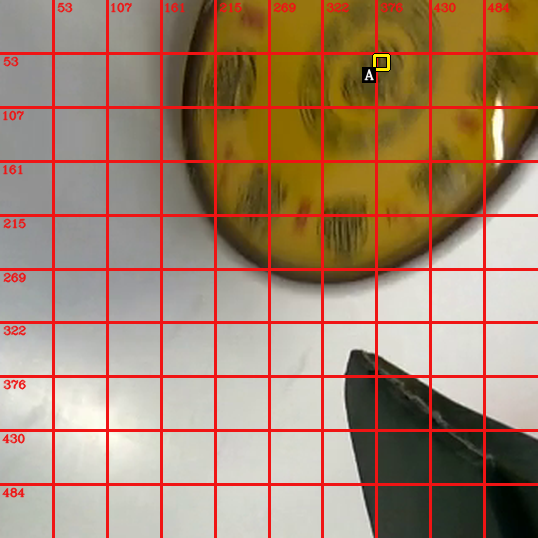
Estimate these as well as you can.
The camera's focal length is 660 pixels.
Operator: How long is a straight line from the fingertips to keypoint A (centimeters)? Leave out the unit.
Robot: 12.8
